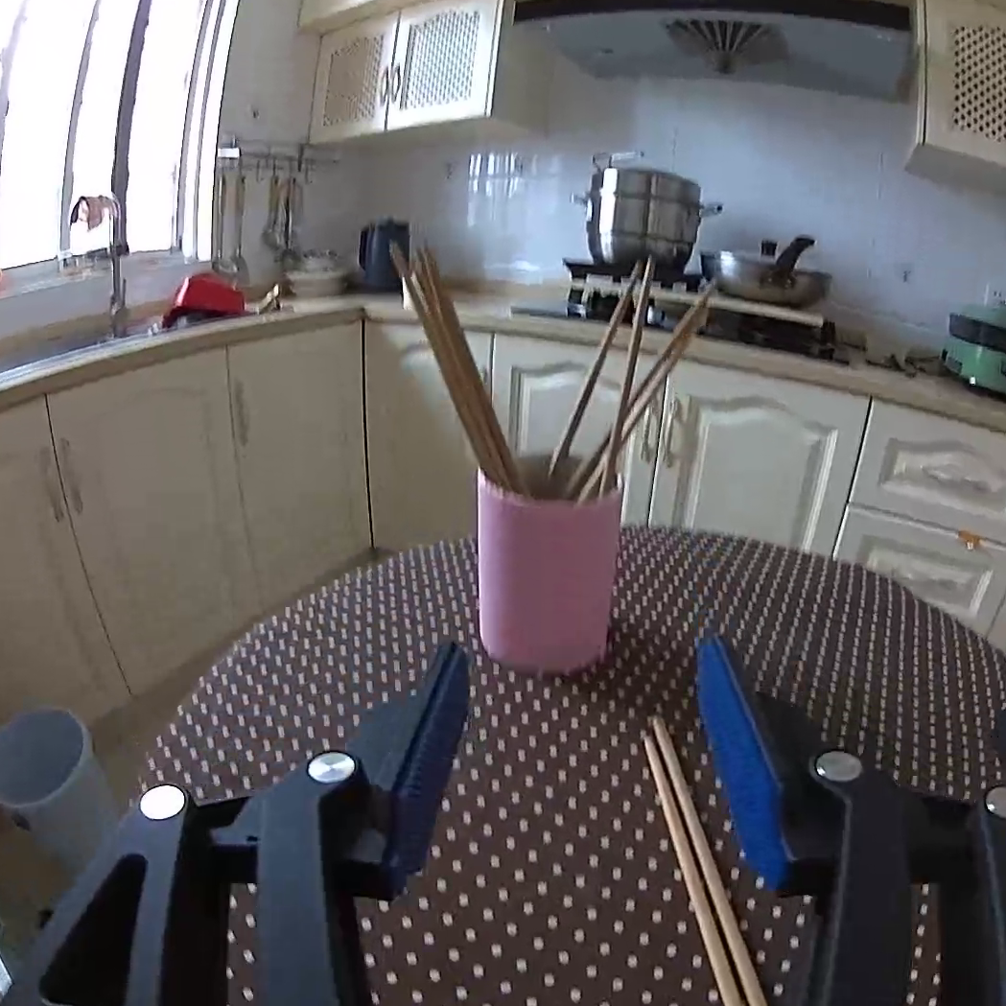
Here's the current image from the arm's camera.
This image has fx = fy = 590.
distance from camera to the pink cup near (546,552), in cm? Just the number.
30.2
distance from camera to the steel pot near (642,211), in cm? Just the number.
122.1
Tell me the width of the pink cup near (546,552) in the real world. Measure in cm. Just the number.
7.6
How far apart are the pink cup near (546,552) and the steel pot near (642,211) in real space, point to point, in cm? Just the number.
116.1
